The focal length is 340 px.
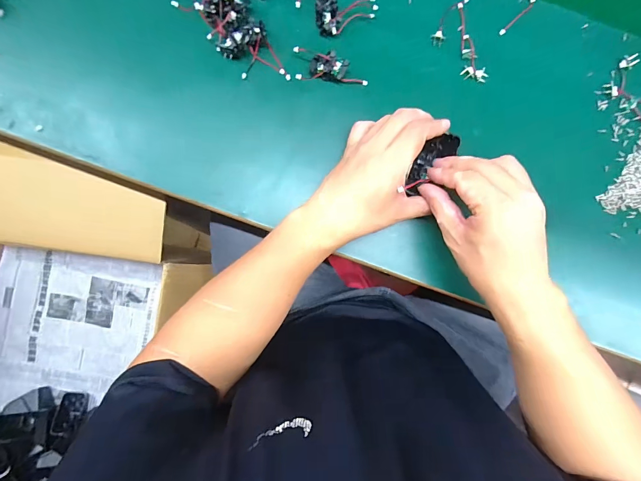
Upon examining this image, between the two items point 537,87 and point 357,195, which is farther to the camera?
point 537,87

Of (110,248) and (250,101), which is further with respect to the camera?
(110,248)

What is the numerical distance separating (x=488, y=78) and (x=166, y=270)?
500mm

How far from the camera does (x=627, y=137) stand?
1.256ft

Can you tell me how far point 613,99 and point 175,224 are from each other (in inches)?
32.78

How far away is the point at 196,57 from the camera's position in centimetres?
37.1

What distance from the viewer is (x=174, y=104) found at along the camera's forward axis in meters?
0.376

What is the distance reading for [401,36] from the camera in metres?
0.377

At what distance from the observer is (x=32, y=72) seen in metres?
0.367

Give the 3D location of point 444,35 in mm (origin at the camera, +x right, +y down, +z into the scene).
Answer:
(137, -226, 375)

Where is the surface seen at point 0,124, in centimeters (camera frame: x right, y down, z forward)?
(-35.0, -12.6, 37.1)

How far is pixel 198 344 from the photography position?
0.310 metres

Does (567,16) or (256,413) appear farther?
(567,16)

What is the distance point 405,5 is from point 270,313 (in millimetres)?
363

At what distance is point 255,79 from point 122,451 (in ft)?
1.179

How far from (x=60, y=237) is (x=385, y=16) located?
62.6 cm

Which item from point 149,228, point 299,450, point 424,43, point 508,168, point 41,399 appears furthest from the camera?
point 41,399

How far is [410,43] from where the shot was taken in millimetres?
377

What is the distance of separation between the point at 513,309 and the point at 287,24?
14.42 inches

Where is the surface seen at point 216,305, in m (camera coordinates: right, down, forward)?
(-0.100, 0.062, 0.324)

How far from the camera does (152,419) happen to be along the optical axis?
0.836ft

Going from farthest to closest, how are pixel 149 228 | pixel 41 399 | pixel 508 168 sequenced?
pixel 41 399 > pixel 149 228 > pixel 508 168

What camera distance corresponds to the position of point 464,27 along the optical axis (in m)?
0.377
